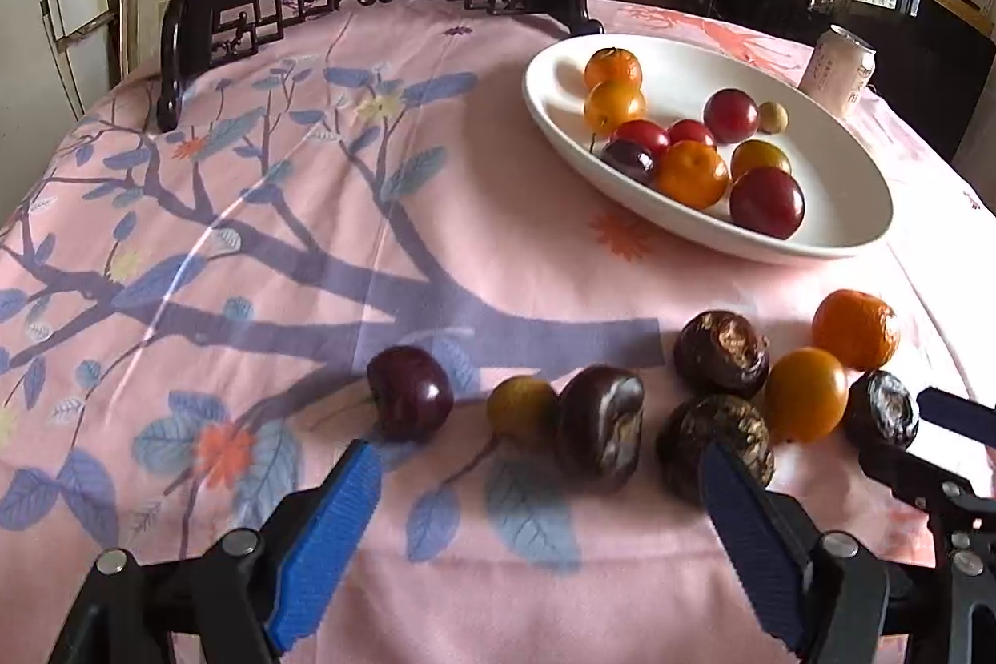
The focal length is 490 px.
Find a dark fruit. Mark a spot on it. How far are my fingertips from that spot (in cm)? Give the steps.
Where the fingertips would meet: at (537, 441), depth ~ 13.1 cm
Dark fruit: at (411, 388), depth ~ 14.7 cm
Forward = object depth - fingertip depth = 14.7 - 13.1 = 1.6 cm
Right of the fingertips ~ -3.9 cm
Down from the fingertips ~ -1.2 cm
Straight-line distance = sqrt(forward**2 + right**2 + down**2) = sqrt(1.6**2 + (-3.9)**2 + (-1.2)**2) = 4.4 cm
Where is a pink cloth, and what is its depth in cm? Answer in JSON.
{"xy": [531, 663], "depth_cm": 11.9}
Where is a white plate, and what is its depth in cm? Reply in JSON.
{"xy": [847, 193], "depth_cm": 28.8}
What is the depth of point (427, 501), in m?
0.148
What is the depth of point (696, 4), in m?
0.951
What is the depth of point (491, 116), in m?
0.282
